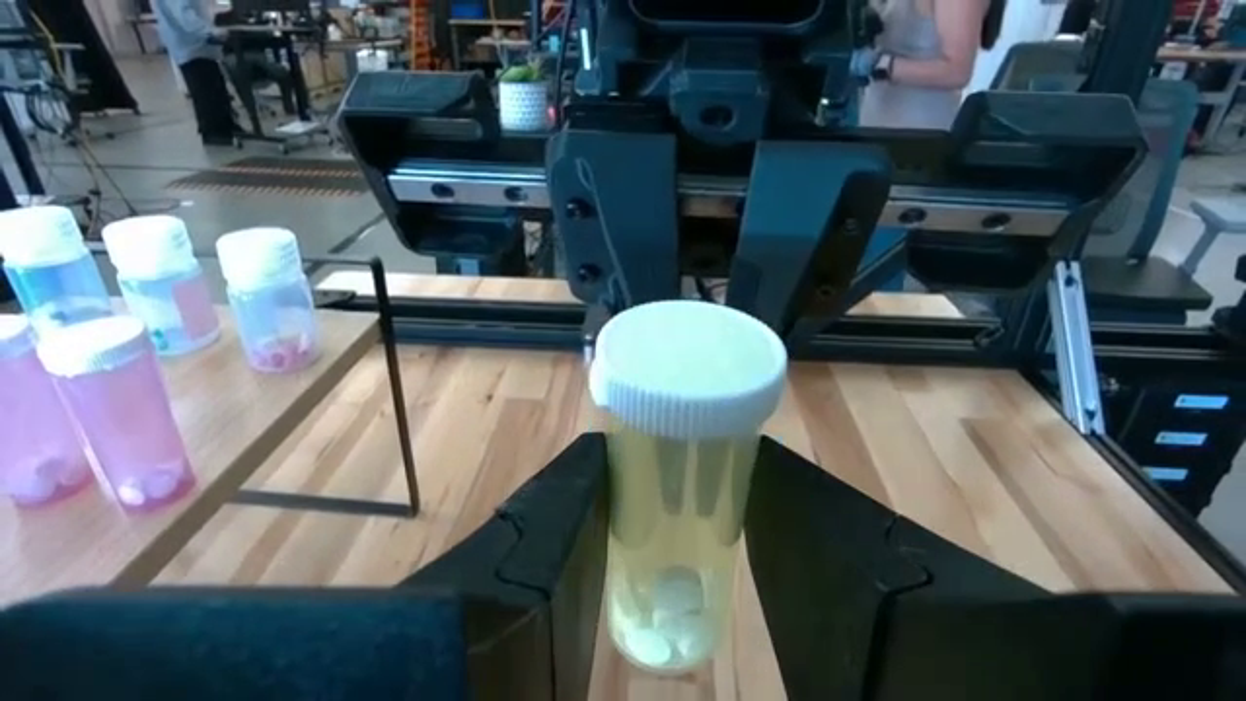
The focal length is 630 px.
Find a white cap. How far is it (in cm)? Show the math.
Location: (690, 361)
Edges: (593, 359), (783, 380)
Size in pixels = √((783 - 593)² + (380 - 359)²) = 191 px
True size ≈ 2.7 cm
Depth = focal length · true size / size in pixels = 630 · 2.7 / 191 = 8.9 cm
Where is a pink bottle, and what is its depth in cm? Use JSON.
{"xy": [98, 353], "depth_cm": 18.5}
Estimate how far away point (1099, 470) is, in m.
0.47
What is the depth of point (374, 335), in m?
0.35
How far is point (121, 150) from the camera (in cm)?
426.8
